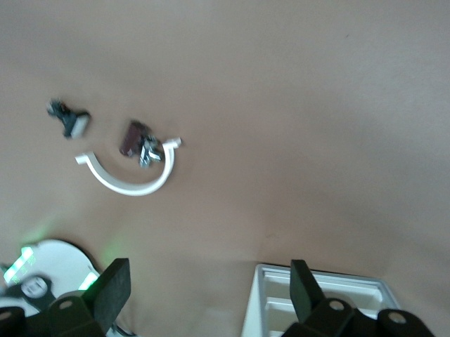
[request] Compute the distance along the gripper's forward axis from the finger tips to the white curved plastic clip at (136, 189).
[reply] 0.357 m or so.
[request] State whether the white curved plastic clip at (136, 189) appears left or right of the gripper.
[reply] Looks like left.
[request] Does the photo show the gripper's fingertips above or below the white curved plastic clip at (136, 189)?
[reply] In the photo, the gripper's fingertips are below the white curved plastic clip at (136, 189).
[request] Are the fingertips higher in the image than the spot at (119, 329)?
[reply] Yes.
